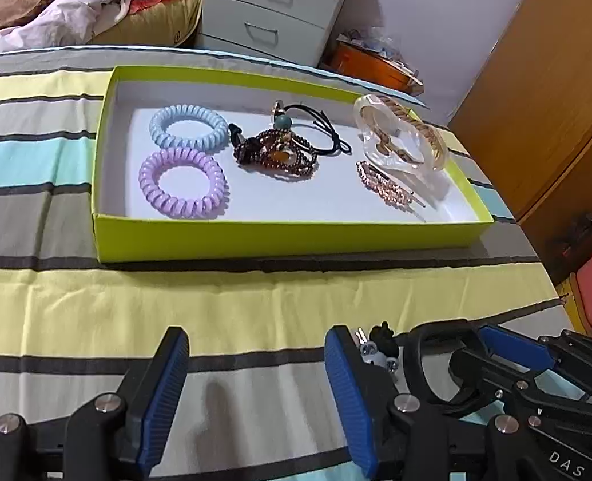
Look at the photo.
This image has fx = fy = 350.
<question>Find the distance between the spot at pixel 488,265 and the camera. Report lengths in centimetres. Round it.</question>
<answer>approximately 27 centimeters</answer>
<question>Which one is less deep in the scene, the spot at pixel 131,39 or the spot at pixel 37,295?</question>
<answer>the spot at pixel 37,295</answer>
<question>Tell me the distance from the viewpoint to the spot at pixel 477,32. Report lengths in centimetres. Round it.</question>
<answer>approximately 110 centimeters</answer>
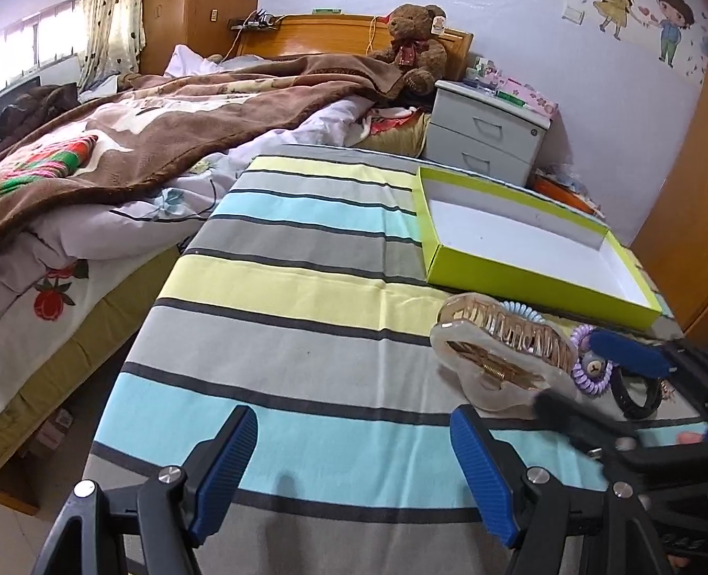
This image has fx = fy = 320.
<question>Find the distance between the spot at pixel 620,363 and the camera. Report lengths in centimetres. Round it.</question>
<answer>approximately 14 centimeters</answer>
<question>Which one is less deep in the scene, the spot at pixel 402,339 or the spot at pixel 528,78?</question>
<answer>the spot at pixel 402,339</answer>
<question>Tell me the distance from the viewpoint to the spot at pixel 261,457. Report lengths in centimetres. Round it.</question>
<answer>approximately 13 centimeters</answer>
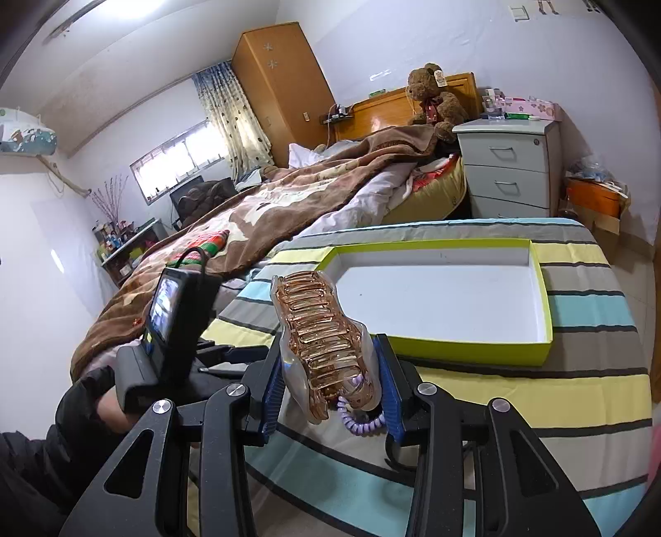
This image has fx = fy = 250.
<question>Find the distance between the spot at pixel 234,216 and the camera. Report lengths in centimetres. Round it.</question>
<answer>approximately 121 centimeters</answer>
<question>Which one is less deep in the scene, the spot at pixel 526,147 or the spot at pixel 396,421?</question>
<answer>the spot at pixel 396,421</answer>
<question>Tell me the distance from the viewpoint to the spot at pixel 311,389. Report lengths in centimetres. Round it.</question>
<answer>approximately 9 centimeters</answer>
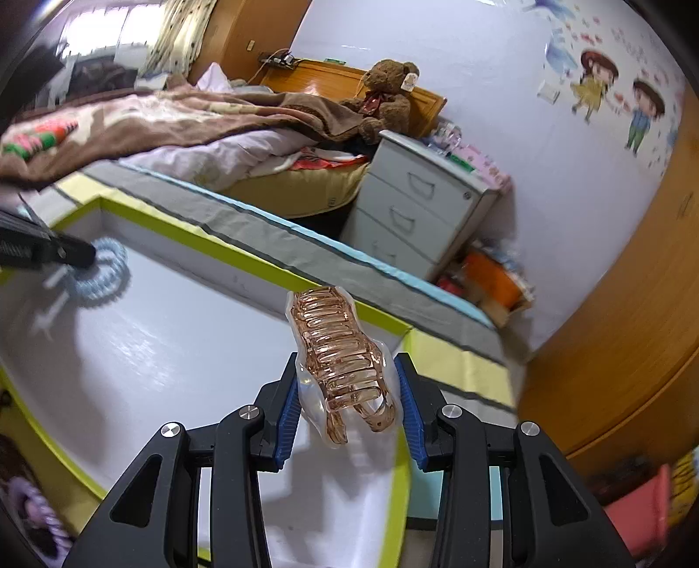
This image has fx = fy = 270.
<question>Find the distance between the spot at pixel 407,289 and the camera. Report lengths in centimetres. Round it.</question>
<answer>approximately 26 centimeters</answer>
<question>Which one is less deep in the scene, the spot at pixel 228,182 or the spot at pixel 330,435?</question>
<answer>the spot at pixel 330,435</answer>
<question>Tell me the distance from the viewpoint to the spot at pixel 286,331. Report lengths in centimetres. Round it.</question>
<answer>approximately 17 centimeters</answer>
